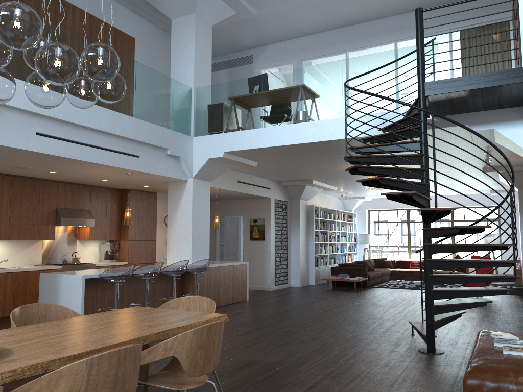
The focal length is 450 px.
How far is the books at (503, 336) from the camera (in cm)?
413.5
